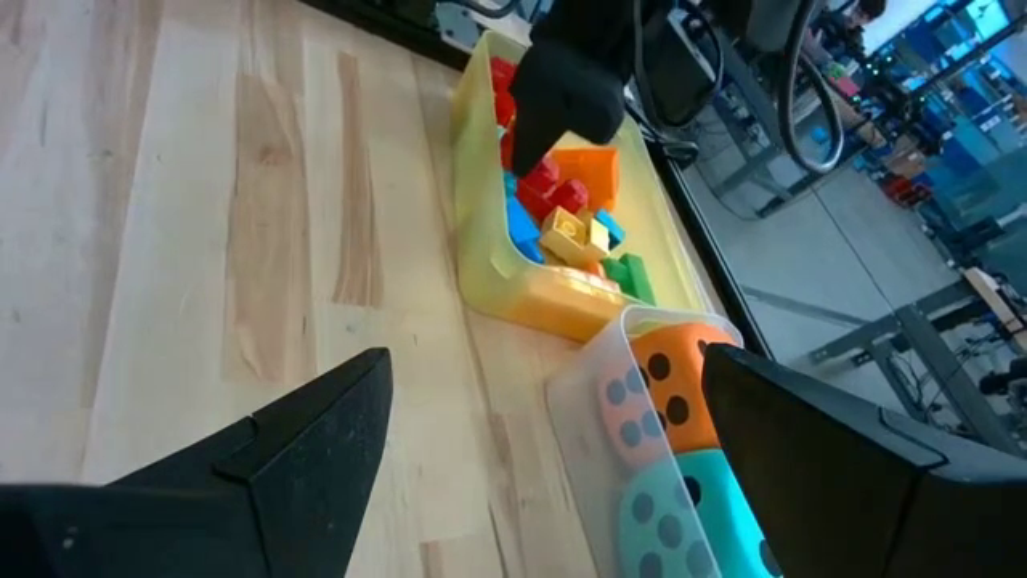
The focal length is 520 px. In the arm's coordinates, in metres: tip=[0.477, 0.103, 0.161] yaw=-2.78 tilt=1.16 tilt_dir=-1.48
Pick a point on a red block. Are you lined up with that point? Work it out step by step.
Red block: pixel (568, 198)
Where the gripper would land if lowered straight down: (326, 559)
Gap right in the image ~ 0.121 m
Gap up in the image ~ 0.278 m
Image right, in the arm's axes = (cos(yaw), sin(yaw)) = (cos(-2.78), sin(-2.78)) = (-0.935, -0.354)
Image up, in the arm's axes = (-sin(yaw), cos(yaw)) = (0.354, -0.935)
Move = gap right * image right + gap up * image up = 0.121 * (-0.935, -0.354) + 0.278 * (0.354, -0.935) = (-0.015, -0.303) m
New position = tip + move = (0.477, 0.103) + (-0.015, -0.303) = (0.462, -0.200) m
Distance to move = sqrt((-0.015)**2 + (-0.303)**2) = 0.303 m
Lined up (within 0.02 m)? 0.303 >= 0.02, so no
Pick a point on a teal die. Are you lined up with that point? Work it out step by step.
Teal die: pixel (665, 548)
Where the gripper would land if lowered straight down: (326, 559)
Gap right in the image ~ 0.163 m
Gap up in the image ~ 0.019 m
Image right, in the arm's axes = (cos(yaw), sin(yaw)) = (cos(-2.78), sin(-2.78)) = (-0.935, -0.354)
Image up, in the arm's axes = (-sin(yaw), cos(yaw)) = (0.354, -0.935)
Move = gap right * image right + gap up * image up = 0.163 * (-0.935, -0.354) + 0.019 * (0.354, -0.935) = (-0.146, -0.075) m
New position = tip + move = (0.477, 0.103) + (-0.146, -0.075) = (0.331, 0.028) m
Distance to move = sqrt((-0.146)**2 + (-0.075)**2) = 0.164 m
Lined up (within 0.02 m)? 0.164 >= 0.02, so no
